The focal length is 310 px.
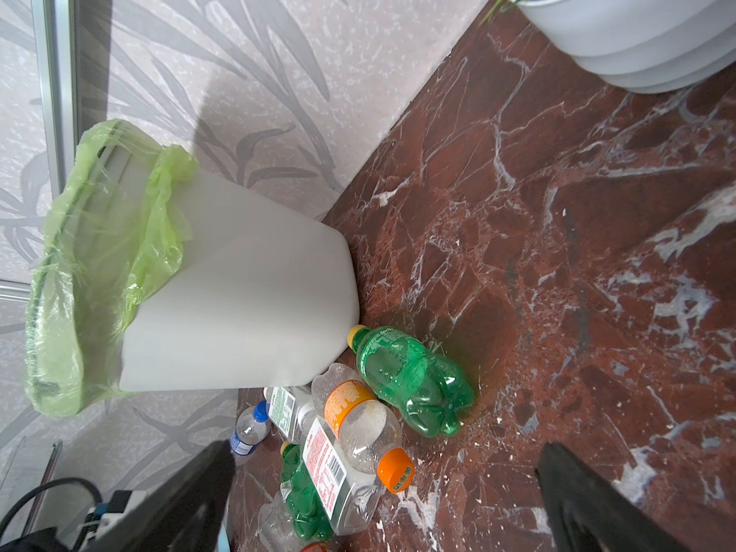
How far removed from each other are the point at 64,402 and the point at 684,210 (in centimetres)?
50.6

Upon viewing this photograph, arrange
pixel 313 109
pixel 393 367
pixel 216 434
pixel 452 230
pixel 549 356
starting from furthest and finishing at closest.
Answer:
pixel 216 434, pixel 313 109, pixel 452 230, pixel 393 367, pixel 549 356

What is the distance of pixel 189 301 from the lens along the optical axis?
0.298 m

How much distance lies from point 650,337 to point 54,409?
49.1 centimetres

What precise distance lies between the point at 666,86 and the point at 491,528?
0.307 m

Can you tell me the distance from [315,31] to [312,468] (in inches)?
19.88

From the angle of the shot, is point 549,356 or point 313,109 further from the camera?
point 313,109

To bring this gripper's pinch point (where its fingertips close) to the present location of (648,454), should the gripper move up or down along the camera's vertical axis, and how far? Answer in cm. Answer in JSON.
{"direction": "down", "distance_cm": 4.2}

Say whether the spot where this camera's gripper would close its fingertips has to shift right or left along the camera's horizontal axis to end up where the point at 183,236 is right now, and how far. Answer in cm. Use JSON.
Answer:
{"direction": "left", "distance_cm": 16.5}

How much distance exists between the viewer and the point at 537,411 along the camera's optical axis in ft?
0.719

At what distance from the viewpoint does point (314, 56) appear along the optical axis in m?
0.427

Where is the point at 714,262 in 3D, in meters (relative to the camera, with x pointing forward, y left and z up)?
(0.160, -0.188, 0.007)

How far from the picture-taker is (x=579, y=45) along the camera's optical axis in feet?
0.552

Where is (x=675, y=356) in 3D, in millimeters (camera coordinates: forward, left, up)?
(165, -172, -42)

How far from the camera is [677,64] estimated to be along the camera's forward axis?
0.167 m

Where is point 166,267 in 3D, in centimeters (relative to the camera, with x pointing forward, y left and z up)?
(27.7, 17.3, 0.7)

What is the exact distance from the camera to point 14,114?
45.3 cm

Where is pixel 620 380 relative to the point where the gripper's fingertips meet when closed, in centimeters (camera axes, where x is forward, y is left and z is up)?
(9.0, -15.2, -0.9)

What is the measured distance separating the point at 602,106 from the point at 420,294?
0.715 ft

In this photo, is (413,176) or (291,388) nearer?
(413,176)

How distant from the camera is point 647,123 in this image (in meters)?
0.199

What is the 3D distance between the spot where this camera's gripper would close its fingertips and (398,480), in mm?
210

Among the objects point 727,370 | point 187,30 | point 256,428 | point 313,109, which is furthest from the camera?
point 256,428

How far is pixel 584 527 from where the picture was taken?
2.89 inches

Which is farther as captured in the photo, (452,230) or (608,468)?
(452,230)

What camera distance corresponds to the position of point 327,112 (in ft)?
1.608

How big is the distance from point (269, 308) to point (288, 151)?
11.95 inches
